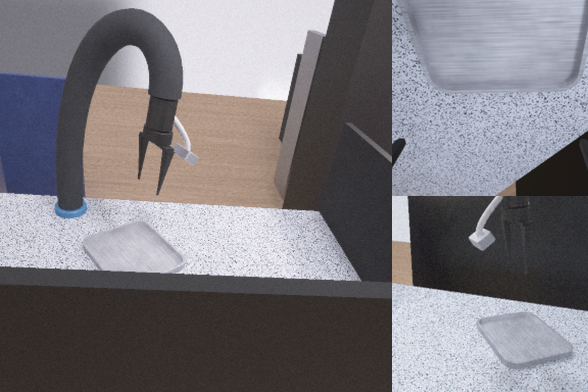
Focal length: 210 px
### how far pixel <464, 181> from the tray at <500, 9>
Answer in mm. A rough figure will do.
The Euclidean distance from pixel <464, 181> to the tray at <500, 9> measures 452 millimetres.

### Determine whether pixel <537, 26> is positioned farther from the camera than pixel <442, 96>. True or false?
False.

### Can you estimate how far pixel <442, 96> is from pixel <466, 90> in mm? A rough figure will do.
The vector from pixel <466, 90> to pixel <442, 96> has a length of 57 millimetres.

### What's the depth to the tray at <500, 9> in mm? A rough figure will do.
From where the picture was taken, the tray at <500, 9> is about 244 millimetres away.

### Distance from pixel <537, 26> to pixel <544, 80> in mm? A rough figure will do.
From pixel <544, 80> to pixel <537, 26> it is 89 millimetres.

